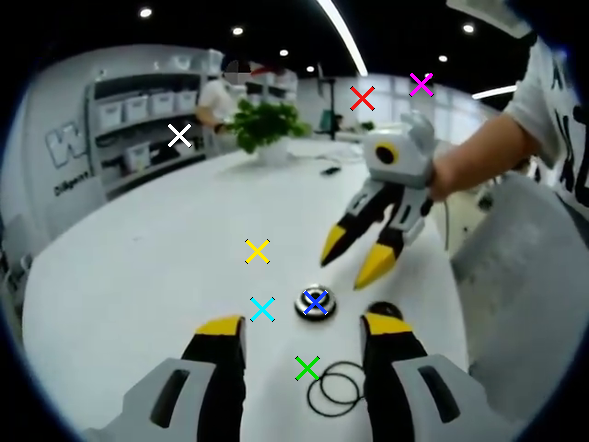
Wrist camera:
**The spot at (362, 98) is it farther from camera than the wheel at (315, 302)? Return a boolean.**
true

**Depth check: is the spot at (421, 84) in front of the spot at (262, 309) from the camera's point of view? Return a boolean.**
false

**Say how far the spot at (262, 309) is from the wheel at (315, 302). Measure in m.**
0.063 m

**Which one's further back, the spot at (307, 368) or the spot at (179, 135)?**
the spot at (179, 135)

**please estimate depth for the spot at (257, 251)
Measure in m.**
0.299 m

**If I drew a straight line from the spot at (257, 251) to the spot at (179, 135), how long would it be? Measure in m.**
2.969 m

